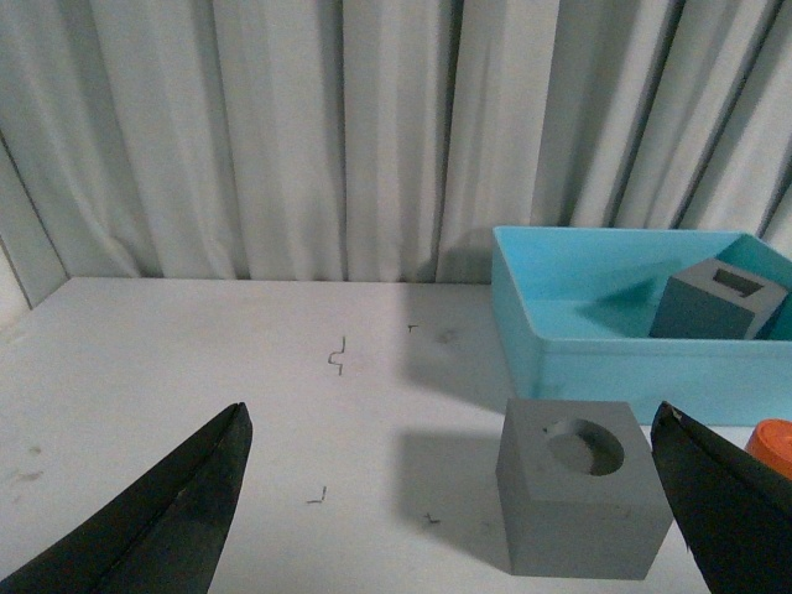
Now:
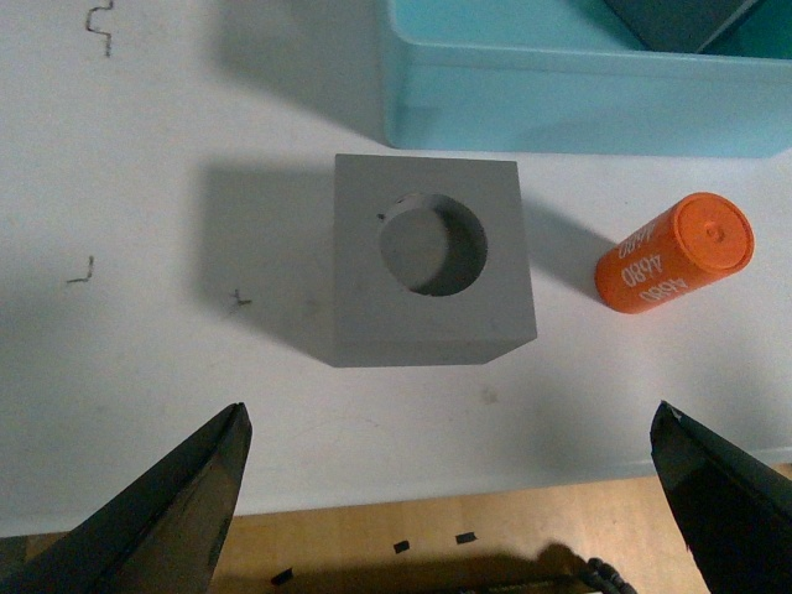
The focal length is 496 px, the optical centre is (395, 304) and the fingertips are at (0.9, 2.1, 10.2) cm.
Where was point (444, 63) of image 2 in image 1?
[566, 352]
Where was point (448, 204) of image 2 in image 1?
[587, 428]
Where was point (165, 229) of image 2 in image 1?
[375, 471]
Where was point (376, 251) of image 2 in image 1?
[547, 449]
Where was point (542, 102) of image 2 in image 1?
[633, 378]
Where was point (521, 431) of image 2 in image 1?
out of view
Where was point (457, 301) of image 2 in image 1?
[611, 479]
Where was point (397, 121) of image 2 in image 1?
[534, 398]
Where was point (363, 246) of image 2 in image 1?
[536, 444]
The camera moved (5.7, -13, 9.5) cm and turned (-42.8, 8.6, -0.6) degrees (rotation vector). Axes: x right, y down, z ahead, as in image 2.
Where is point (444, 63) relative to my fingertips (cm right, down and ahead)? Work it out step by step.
Same point in image 1: (566, 352)
Lens distortion: small
With the camera's turn undone = (566, 352) rotated by (42.8, -8.6, 0.6) degrees = (515, -64)
Disparity in y = -64 - 63 = -127 px
Pixels from centre = -64 - 304 = -368 px
Depth = (focal length · move down - pixels from centre · move ahead) / disparity = (496 · (-13) - (-368) · 9.5) / (-127) = (-6448 - (-3496)) / (-127) = -2952 / (-127) = 23.2 cm
Right of the camera = (x - centre x) · depth / focal length = (444 - 395) · 23.2 / 496 = 2.3 cm
Down from the camera = (y - centre y) · depth / focal length = (63 - 304) · 23.2 / 496 = -11.3 cm
Offset = (right, down, depth) - fingertips = (2.3, -11.3, 23.2) - (0.9, 2.1, 10.2) = (1.4, -13.4, 13.0) cm
Between the fingers? no
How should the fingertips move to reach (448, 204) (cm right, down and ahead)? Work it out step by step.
Same point in image 1: (587, 428)
Lens distortion: small
With the camera's turn undone = (587, 428) rotated by (42.8, -8.6, 0.6) degrees = (518, 36)
Disparity in y = 36 - 204 = -168 px
Pixels from centre = 36 - 304 = -268 px
Depth = (focal length · move down - pixels from centre · move ahead) / disparity = (496 · (-13) - (-268) · 9.5) / (-168) = (-6448 - (-2546)) / (-168) = -3902 / (-168) = 23.2 cm
Right of the camera = (x - centre x) · depth / focal length = (448 - 395) · 23.2 / 496 = 2.5 cm
Down from the camera = (y - centre y) · depth / focal length = (204 - 304) · 23.2 / 496 = -4.7 cm
Offset = (right, down, depth) - fingertips = (2.5, -4.7, 23.2) - (0.9, 2.1, 10.2) = (1.6, -6.8, 13.0) cm
Between the fingers? no
